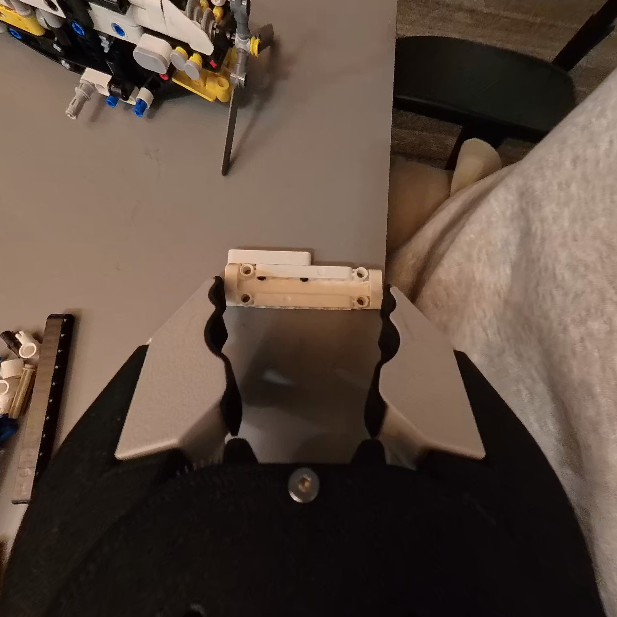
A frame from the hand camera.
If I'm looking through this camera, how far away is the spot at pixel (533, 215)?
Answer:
That's 13.1 cm.
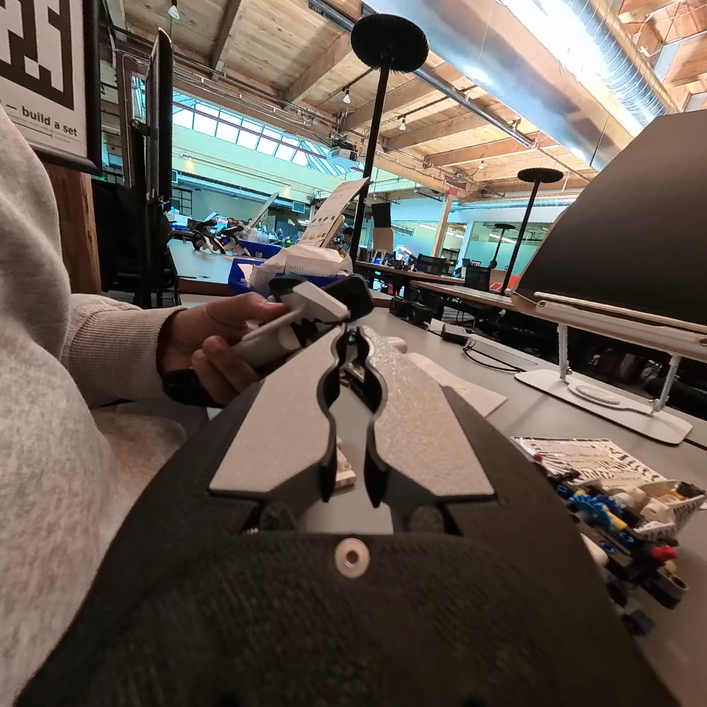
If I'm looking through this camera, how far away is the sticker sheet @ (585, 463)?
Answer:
That's 31.7 cm.
